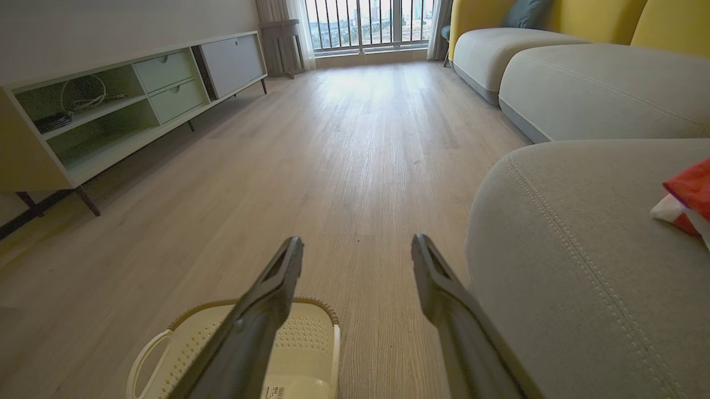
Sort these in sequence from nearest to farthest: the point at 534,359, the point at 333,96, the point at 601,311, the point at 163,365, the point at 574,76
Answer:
1. the point at 601,311
2. the point at 534,359
3. the point at 163,365
4. the point at 574,76
5. the point at 333,96

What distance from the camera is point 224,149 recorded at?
1.58 metres

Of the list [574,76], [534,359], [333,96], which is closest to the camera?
[534,359]

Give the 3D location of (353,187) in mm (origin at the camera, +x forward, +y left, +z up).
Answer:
(1086, 0, 44)

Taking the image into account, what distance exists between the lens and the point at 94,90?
4.069ft

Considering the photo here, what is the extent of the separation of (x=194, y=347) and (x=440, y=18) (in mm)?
3814

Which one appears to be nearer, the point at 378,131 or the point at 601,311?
the point at 601,311

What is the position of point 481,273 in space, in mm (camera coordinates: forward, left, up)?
(475, -222, -130)

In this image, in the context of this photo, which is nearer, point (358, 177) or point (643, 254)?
point (643, 254)

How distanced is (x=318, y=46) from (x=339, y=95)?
1.72 meters

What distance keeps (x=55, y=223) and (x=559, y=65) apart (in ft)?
6.94

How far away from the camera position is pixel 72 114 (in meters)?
1.12

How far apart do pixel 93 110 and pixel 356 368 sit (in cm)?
147.2

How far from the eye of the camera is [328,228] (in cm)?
89.2

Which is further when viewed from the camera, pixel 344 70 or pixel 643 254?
pixel 344 70

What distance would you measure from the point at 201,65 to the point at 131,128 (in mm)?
583

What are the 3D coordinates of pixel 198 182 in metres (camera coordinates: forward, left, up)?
(1.264, 0.716, 0.075)

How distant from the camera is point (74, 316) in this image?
701mm

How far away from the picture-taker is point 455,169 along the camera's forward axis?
111.2 cm

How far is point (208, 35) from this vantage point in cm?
227.2

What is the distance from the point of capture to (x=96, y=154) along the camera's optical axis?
1.18m

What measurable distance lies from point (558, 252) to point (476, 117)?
1.46 meters

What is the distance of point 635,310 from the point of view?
20.7 centimetres
